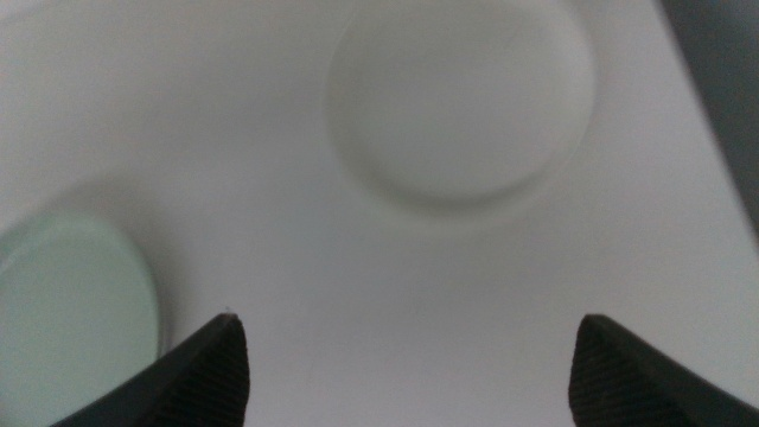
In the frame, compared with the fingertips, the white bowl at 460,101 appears higher.
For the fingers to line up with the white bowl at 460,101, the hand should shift 51 mm to the right.
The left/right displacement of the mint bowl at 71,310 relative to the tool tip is 256 mm to the left.
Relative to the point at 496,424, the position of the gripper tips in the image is higher.
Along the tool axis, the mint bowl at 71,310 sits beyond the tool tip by 279 mm.
